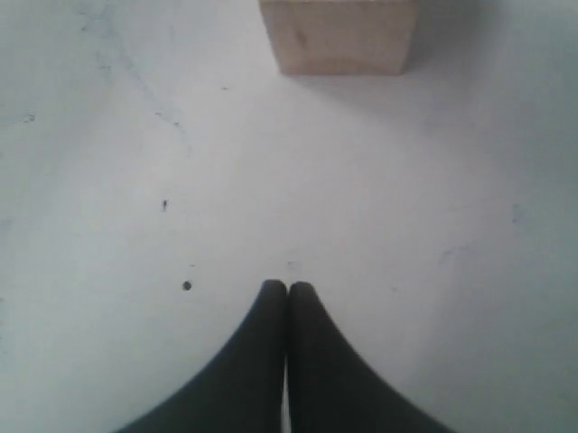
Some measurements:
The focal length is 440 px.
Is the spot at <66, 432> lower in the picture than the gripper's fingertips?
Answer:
Yes.
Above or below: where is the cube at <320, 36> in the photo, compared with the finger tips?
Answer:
The cube at <320, 36> appears above the finger tips in the photo.
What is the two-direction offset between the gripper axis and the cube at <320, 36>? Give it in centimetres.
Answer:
You'd move 1.6 centimetres to the right and 7.0 centimetres up.
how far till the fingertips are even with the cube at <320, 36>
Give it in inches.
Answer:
4.3 inches in the pointing direction.
